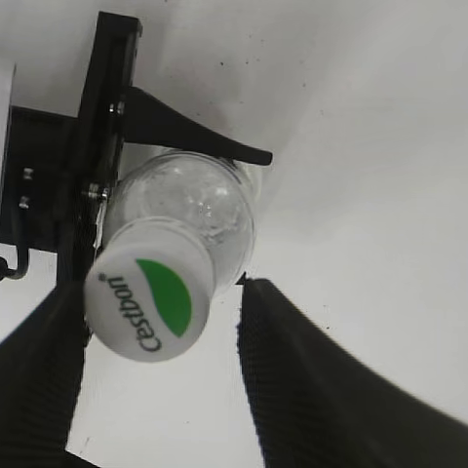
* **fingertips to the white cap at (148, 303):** 9 mm.
